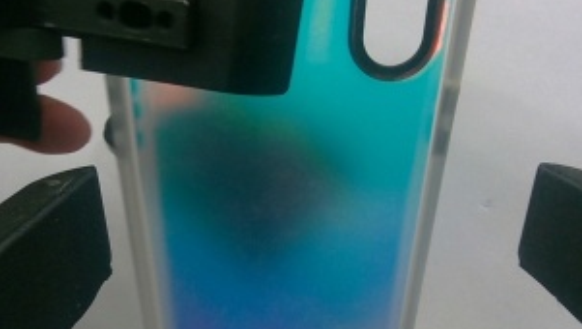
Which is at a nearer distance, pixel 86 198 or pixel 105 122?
pixel 86 198

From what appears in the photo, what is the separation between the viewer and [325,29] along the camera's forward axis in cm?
9.3

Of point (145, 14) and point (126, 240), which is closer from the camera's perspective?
point (145, 14)

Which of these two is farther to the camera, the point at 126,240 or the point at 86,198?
the point at 126,240

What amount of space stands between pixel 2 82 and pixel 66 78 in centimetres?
27.8

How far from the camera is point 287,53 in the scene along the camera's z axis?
8.0 cm

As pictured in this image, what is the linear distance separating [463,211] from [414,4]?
0.17 meters

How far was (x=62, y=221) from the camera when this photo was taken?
0.07 meters

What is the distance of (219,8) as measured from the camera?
0.07m

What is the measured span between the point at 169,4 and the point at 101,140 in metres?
0.25

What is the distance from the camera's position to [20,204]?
0.07m

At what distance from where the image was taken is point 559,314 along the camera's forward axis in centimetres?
15.8

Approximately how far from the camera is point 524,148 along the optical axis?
206mm

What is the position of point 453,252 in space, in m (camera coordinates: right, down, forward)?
(0.071, 0.039, 0.183)

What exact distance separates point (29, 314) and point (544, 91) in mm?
244

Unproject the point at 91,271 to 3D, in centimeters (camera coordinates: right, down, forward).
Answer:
(-3.8, 2.1, 7.9)

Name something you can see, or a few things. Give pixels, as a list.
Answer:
- case (291, 208)

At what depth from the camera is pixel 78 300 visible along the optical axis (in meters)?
0.07
